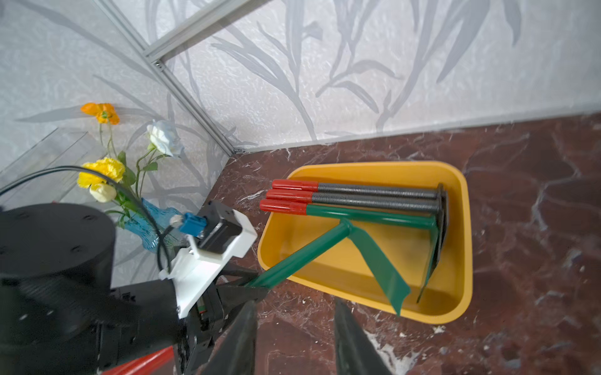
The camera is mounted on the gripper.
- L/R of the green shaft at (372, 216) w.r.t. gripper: right
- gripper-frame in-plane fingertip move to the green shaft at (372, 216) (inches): right by 5.8, then down by 5.3
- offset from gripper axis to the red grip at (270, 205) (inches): left by 2.2, then down by 6.0
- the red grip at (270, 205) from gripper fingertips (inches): 14.9
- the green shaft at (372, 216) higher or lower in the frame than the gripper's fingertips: higher
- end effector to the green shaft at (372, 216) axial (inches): 10.7
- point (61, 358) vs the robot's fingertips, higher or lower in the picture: lower
